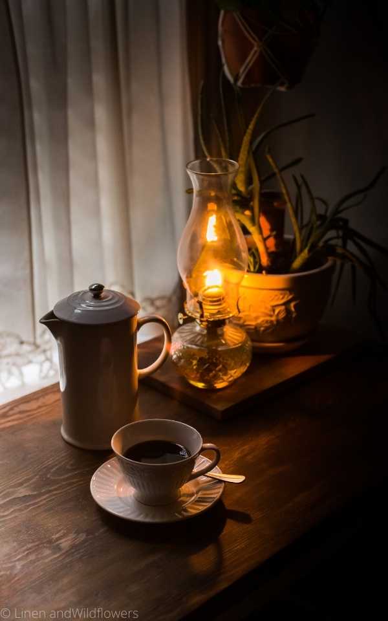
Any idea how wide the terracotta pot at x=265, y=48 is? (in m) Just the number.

0.14

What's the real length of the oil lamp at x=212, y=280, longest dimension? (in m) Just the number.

0.32

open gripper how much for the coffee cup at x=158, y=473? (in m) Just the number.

0.10

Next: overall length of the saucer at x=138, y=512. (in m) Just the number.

0.15

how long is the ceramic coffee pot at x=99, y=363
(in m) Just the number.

0.20

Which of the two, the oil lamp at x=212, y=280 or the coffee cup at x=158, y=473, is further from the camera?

oil lamp

